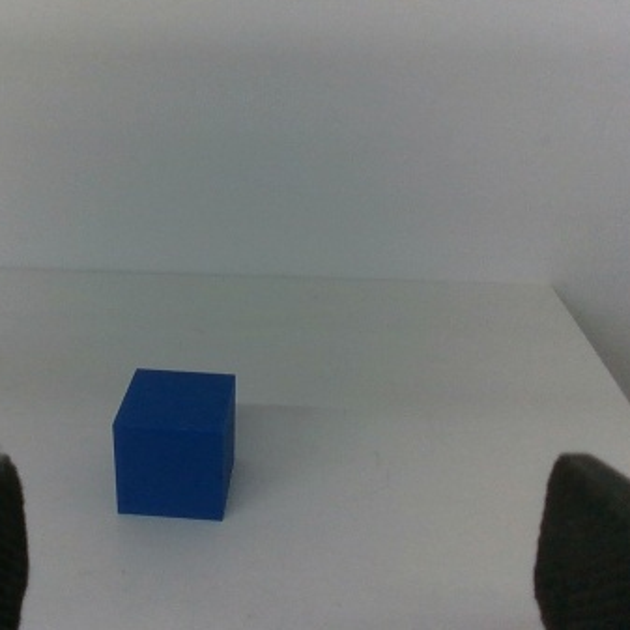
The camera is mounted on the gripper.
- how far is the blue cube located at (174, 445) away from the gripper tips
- Around 10.3 inches, I'd say.
